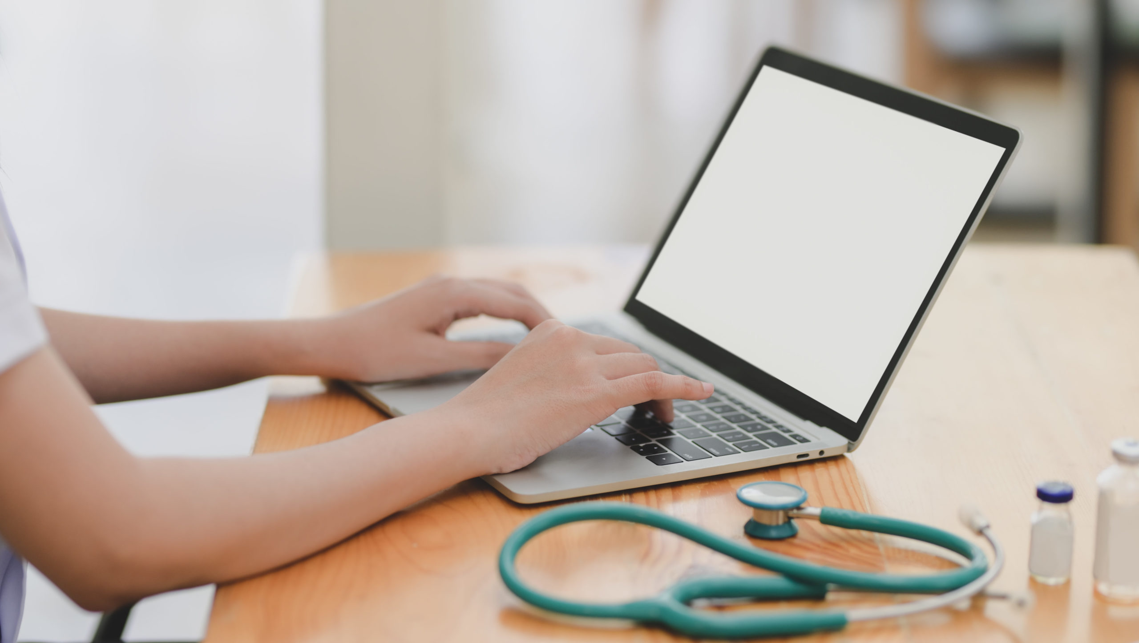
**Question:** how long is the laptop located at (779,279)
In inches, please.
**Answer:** Estimated 14.5 inches.

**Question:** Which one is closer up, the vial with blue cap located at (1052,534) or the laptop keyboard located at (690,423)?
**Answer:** The vial with blue cap, it seems.

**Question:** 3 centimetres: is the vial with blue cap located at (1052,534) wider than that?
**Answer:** no

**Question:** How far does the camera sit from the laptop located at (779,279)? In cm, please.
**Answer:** 100.0 centimetres, roughly.

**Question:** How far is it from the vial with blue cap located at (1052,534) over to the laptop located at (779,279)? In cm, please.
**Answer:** Around 28.9 centimetres.

